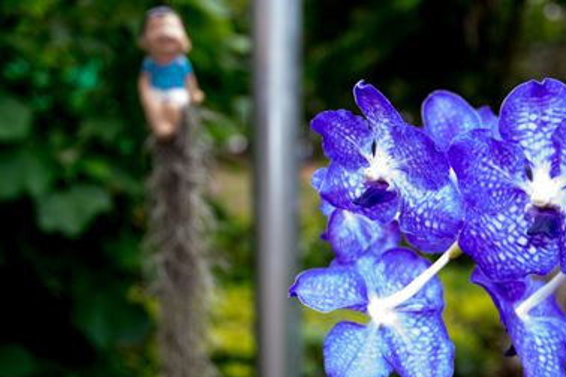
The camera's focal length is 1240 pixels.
depth of the orchid flower cluster
(in centimeters)
Answer: 47.2 centimetres
For the blue orchid flower at <556, 192> and the point at <160, 65>, whose distance to the camera is larger?
Answer: The point at <160, 65>
Which has more distance from the camera: the garden gnome figurine at <166, 72> or the point at <274, 81>?
Answer: The point at <274, 81>
Find the distance between the blue orchid flower at <556, 192> and the orchid flower cluster at <488, 214>. (in centimeters)
Answer: 2.7 centimetres
Could you estimate how far the point at <515, 132> is from the camera in centimeters?
Answer: 48.2 centimetres
How much distance separates the camera from the point at <527, 335> in centimeters?
Answer: 51.5 centimetres
